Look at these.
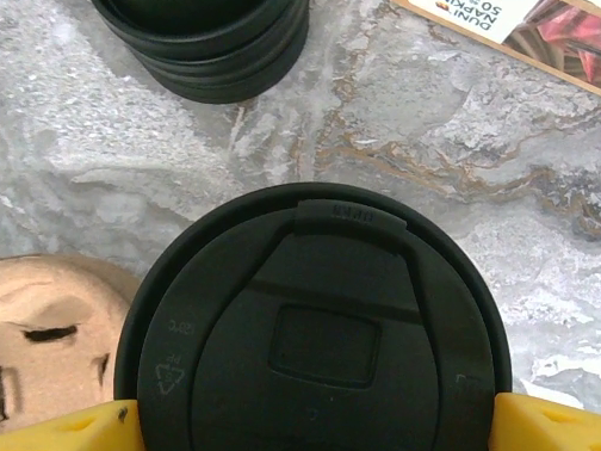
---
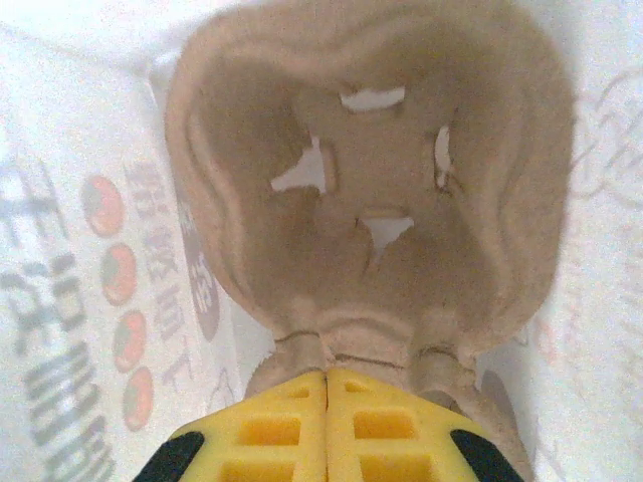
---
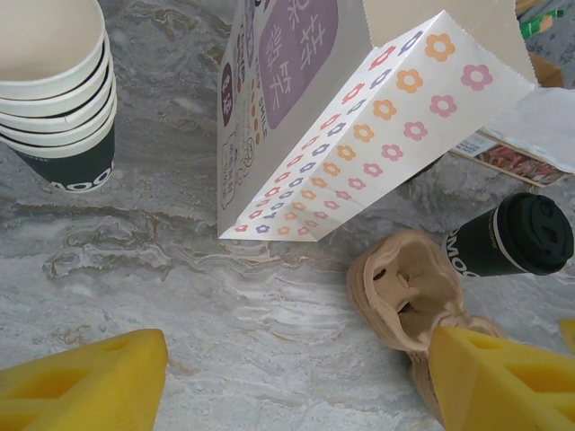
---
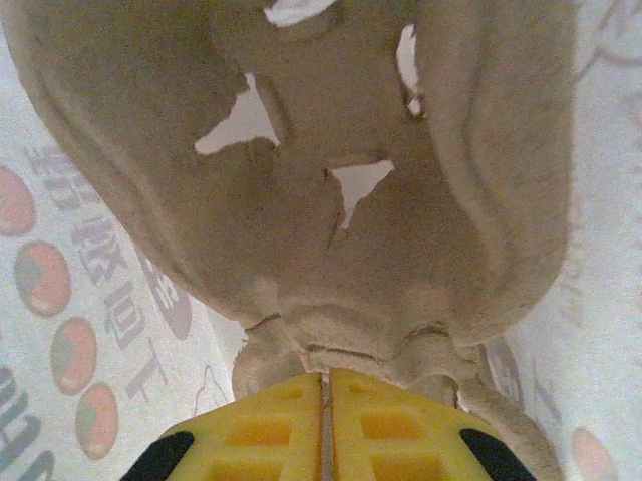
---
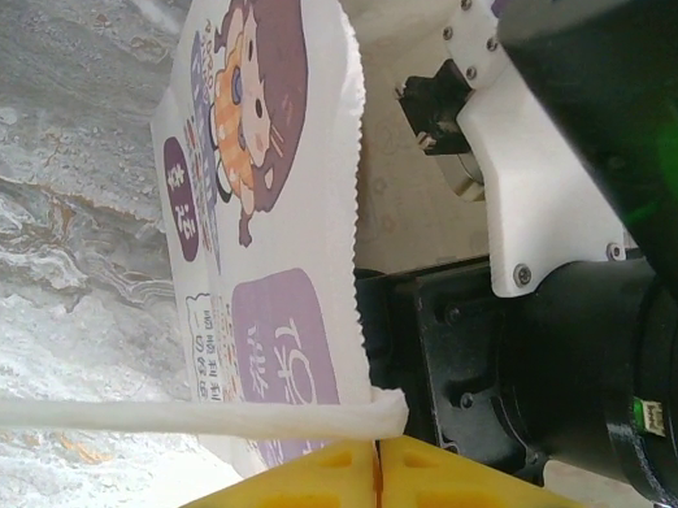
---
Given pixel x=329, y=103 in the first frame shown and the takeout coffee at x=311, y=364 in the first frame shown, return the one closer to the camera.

the takeout coffee at x=311, y=364 in the first frame shown

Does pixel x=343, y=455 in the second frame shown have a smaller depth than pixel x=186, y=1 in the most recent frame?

yes

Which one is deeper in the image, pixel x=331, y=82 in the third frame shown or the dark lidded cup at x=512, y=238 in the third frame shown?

the dark lidded cup at x=512, y=238 in the third frame shown

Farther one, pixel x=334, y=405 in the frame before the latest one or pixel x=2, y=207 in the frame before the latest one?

pixel x=2, y=207 in the frame before the latest one

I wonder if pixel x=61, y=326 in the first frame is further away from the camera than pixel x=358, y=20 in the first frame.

no

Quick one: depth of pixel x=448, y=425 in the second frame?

approx. 6.4 cm

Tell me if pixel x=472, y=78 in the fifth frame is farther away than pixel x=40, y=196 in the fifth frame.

no

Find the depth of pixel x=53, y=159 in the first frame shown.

approx. 23.3 cm

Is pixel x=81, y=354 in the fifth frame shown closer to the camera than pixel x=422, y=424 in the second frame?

no

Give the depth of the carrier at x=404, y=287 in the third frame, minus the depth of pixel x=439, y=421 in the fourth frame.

32.0 cm

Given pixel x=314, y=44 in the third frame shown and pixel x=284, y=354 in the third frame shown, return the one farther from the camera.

pixel x=284, y=354 in the third frame shown

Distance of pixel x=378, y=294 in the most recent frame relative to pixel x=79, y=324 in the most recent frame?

approx. 23.3 cm

